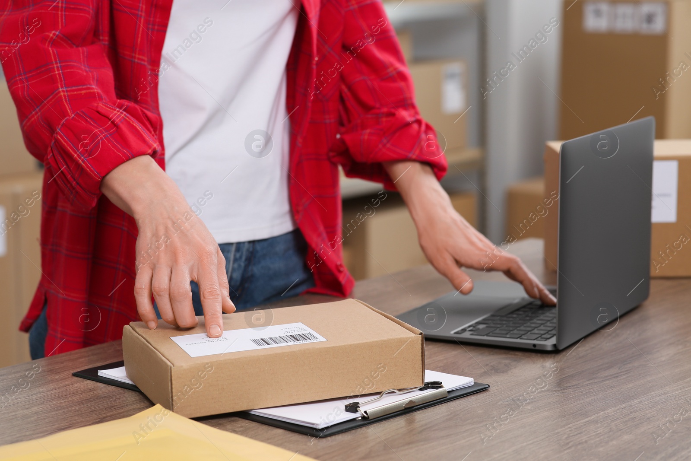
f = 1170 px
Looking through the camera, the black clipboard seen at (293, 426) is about 91 cm away.
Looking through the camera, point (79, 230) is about 118 cm away.
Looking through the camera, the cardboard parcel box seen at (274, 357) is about 92 cm away.
